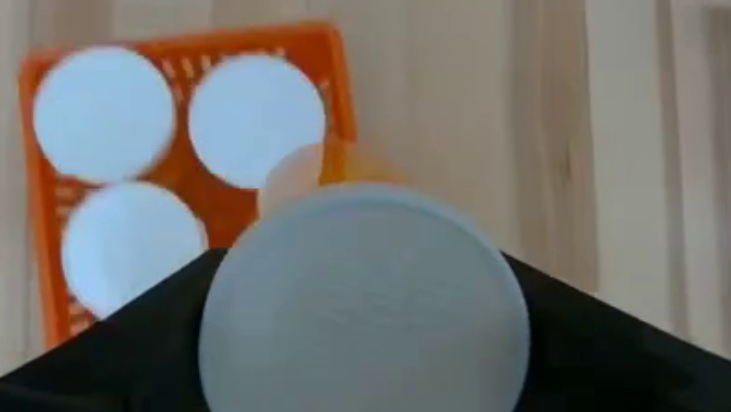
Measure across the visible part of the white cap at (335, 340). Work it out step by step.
True size ≈ 4.5 cm
Opposite edges: (200, 340), (528, 340)
Apparent size = 528 - 200 = 328 px
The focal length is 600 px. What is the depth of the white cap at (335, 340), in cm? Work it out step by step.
Depth = focal length * true size / apparent size = 600 * 4.5 / 328 = 8.2 cm
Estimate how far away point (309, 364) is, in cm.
8.2
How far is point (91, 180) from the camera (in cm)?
19.2
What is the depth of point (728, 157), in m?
0.28
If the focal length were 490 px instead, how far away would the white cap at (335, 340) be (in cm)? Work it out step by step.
Depth = focal length * true size / apparent size = 490 * 4.5 / 328 = 6.7 cm
